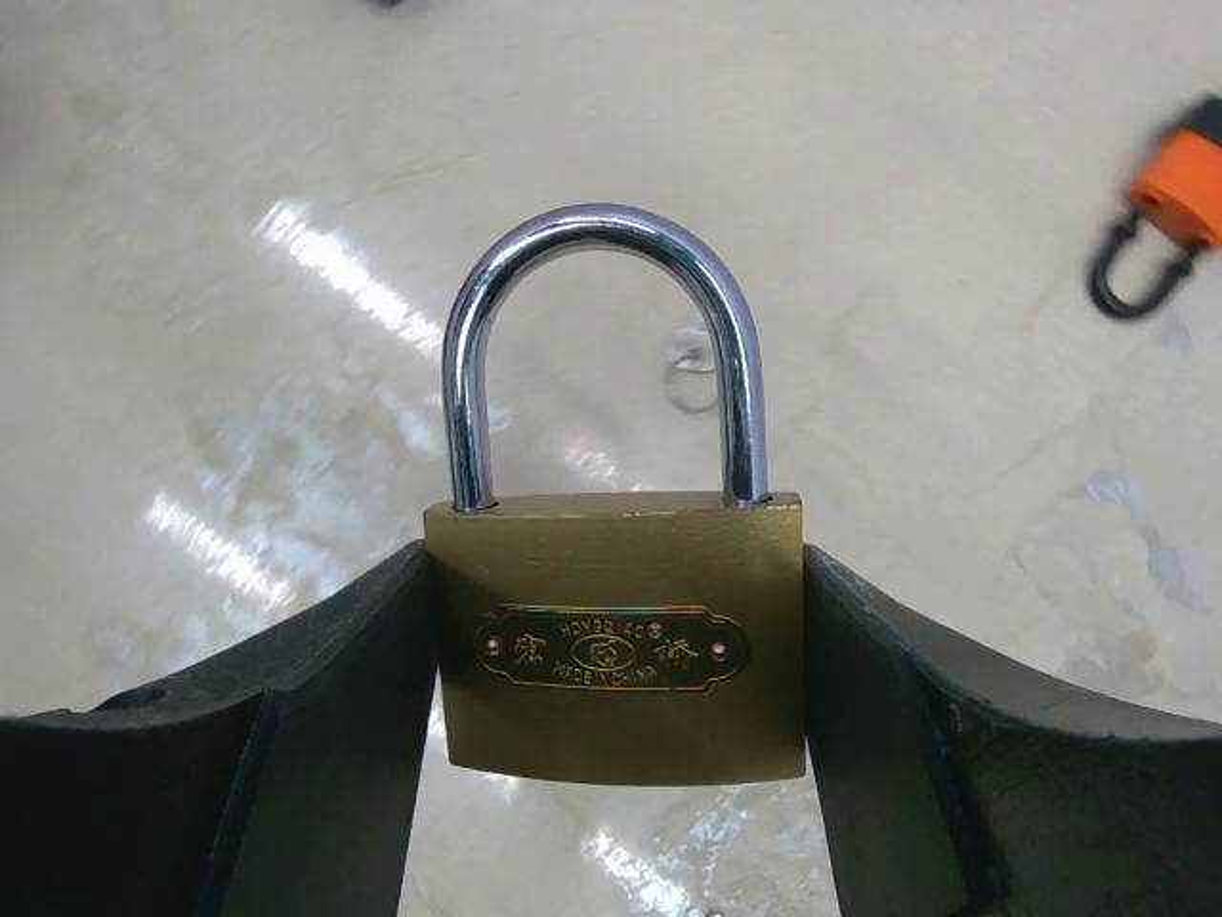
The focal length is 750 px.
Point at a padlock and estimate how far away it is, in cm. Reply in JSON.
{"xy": [621, 629], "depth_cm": 12.4}
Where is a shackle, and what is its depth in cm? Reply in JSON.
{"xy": [579, 228], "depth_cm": 12.2}
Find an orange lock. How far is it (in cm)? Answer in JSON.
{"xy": [1177, 190], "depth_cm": 28.1}
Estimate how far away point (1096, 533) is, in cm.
29.1
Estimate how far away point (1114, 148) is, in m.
0.301
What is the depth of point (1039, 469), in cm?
29.1
